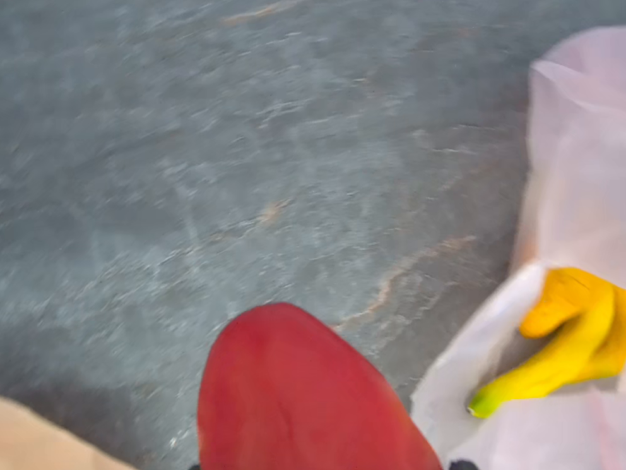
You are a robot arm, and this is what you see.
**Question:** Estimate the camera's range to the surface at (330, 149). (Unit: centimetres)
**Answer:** 37.7 cm.

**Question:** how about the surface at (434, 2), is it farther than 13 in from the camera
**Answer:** Yes.

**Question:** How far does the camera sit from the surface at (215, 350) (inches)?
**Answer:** 4.0 in.

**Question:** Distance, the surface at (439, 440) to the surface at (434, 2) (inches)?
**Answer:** 15.3 in.

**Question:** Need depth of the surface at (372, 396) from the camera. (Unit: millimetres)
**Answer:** 90 mm.

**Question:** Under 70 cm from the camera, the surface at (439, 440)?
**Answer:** Yes.

